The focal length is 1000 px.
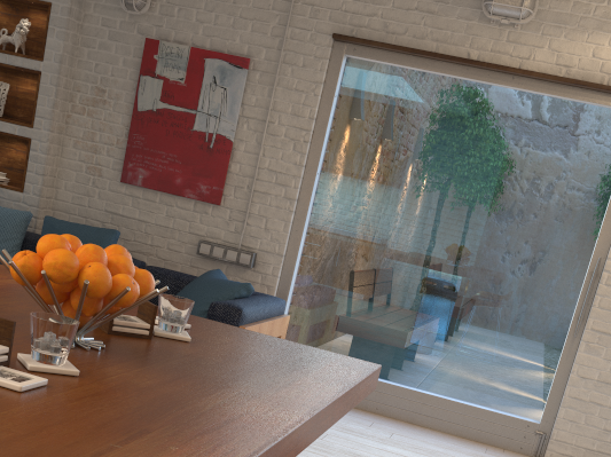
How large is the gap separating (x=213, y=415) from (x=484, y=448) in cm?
503

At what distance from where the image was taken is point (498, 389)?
6693 millimetres

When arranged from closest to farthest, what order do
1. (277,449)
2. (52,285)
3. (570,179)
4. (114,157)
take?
(277,449), (52,285), (570,179), (114,157)

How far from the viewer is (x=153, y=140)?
281 inches

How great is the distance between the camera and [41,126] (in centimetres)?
716

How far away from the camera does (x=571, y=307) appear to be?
6.61m

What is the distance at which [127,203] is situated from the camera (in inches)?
283

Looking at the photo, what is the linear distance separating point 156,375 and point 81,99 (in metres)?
5.55

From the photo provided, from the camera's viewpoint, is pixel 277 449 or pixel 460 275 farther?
pixel 460 275

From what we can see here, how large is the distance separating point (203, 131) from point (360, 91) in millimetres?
1068

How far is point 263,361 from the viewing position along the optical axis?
2454mm

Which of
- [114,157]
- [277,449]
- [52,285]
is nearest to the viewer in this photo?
[277,449]

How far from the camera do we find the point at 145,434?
60.5 inches

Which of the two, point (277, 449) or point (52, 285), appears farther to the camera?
point (52, 285)

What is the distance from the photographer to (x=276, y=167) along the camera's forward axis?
6960 millimetres

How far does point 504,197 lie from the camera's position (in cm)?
672

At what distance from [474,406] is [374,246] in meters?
1.26

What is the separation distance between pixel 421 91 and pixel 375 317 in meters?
1.46

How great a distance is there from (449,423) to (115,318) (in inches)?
185

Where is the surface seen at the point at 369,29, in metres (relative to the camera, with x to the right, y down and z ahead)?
(0.39, -1.21, 6.84)

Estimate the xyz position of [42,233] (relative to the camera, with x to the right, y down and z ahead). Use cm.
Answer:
(-174, 2, 674)

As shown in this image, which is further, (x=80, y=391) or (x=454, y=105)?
(x=454, y=105)

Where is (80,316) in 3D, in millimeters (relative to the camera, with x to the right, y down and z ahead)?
(-474, 180, 2110)
